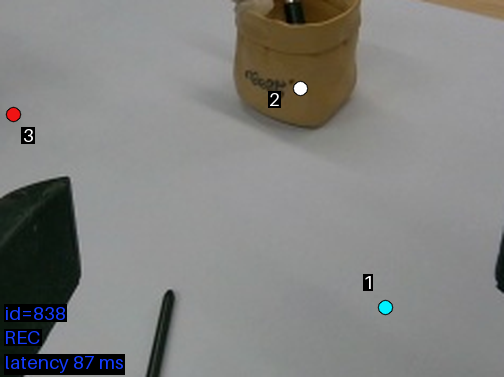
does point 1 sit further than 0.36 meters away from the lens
No
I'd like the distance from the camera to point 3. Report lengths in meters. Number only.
0.354
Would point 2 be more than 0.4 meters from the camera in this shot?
No
